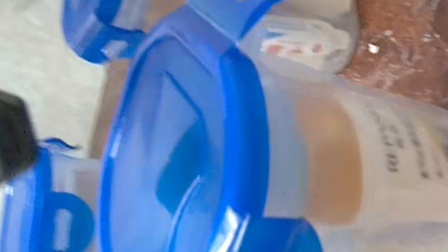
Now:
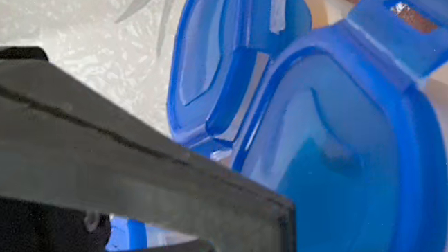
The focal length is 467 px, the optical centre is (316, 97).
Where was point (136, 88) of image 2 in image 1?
[43, 80]
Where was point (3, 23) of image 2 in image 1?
out of view
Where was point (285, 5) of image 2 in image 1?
out of view
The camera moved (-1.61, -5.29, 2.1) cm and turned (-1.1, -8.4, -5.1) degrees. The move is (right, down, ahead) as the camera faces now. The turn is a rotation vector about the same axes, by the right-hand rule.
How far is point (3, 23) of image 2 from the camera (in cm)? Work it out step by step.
In image 1: out of view, so can't triangulate
Depth by eye: about 59.7 cm
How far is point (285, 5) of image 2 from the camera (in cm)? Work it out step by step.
In image 1: out of view, so can't triangulate
Depth by eye: about 17.8 cm
